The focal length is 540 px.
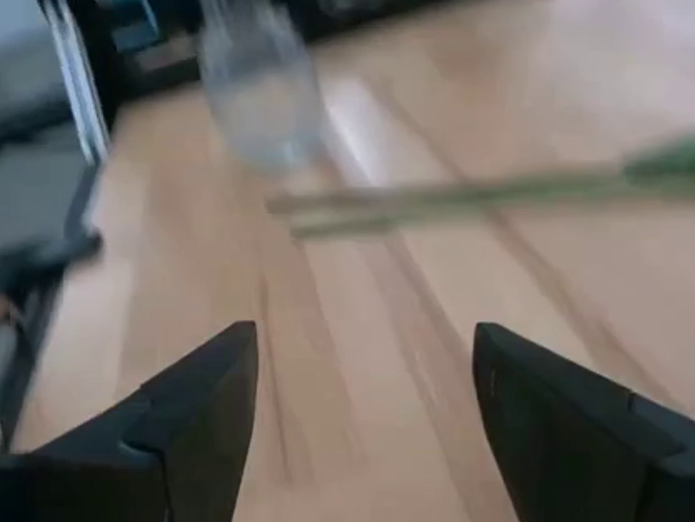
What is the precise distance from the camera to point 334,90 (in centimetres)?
43.6

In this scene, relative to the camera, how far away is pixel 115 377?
0.757 ft

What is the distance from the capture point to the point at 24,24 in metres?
4.451

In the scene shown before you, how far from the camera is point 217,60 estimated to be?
12.25 inches

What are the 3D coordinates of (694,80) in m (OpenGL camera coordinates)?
(0.200, 0.104, -0.318)

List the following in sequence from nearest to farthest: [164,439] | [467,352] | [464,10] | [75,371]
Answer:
[164,439]
[467,352]
[75,371]
[464,10]

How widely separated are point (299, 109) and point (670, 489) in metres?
0.301

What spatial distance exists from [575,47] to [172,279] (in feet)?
1.063

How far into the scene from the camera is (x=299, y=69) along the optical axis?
1.051ft

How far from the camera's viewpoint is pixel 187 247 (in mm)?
300

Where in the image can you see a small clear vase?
(254, 80)

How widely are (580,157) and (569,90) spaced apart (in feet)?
0.274

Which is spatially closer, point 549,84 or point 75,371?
point 75,371

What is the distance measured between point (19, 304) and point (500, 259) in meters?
0.262

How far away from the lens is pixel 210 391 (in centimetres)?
7.3

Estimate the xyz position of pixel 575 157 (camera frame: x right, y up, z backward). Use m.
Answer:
(0.118, 0.054, -0.284)

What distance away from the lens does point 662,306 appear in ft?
0.652

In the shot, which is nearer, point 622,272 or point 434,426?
point 434,426
